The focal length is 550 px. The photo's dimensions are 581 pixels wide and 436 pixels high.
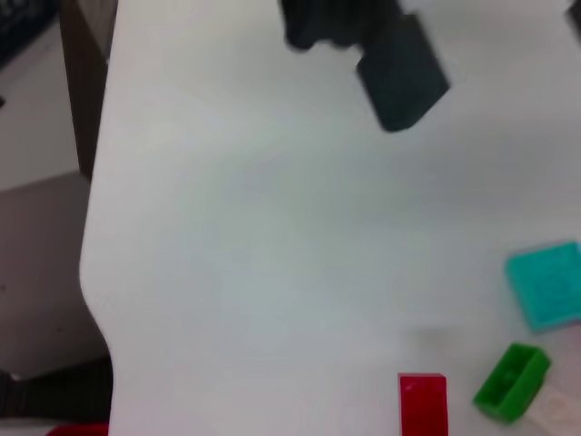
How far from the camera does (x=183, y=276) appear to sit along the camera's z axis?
0.266 meters

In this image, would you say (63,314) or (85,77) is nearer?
(85,77)

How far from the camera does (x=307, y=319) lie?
0.251 m

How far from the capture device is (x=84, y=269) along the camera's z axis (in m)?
0.272

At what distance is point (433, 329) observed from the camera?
9.58 inches

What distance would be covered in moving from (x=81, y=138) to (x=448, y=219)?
45.5 cm

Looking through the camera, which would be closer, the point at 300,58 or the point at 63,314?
the point at 300,58

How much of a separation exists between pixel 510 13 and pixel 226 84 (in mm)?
170

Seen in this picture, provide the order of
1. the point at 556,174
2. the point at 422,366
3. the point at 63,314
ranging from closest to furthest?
the point at 422,366 → the point at 556,174 → the point at 63,314

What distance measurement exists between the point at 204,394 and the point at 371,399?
0.072 meters

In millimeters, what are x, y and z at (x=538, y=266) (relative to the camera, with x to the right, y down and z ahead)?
(105, 20, 241)

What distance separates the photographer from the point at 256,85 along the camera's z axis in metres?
0.314

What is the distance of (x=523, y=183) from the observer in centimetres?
27.2

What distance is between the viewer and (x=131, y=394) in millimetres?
243

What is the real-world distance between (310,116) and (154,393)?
16.1 cm

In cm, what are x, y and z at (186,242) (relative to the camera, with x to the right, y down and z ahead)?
(-5.4, 1.1, 27.3)

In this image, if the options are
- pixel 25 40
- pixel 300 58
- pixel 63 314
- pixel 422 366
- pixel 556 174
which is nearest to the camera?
pixel 422 366

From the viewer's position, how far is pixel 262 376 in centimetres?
24.1

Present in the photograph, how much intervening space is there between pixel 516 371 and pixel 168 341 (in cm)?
15.0

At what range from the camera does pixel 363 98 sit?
0.998ft

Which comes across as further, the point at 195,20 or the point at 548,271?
the point at 195,20

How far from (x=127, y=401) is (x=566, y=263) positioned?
0.656 ft

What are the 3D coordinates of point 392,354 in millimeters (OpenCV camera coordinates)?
(42, 58, 240)
